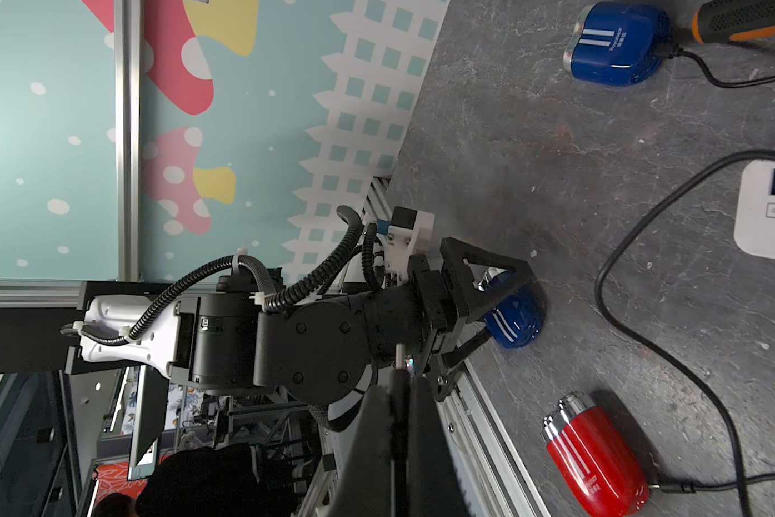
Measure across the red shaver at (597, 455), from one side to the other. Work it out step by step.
True size ≈ 5.0 cm
Edges: (565, 477), (622, 439)
Size in the image = √((622 - 565)² + (477 - 439)²) = 69 px
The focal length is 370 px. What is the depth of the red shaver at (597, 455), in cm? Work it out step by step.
Depth = focal length · true size / size in the image = 370 · 5.0 / 69 = 26.8 cm
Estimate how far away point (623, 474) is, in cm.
24.9
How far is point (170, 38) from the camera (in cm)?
53.8
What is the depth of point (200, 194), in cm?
67.4
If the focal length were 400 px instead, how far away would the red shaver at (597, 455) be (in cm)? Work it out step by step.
Depth = focal length · true size / size in the image = 400 · 5.0 / 69 = 29.0 cm
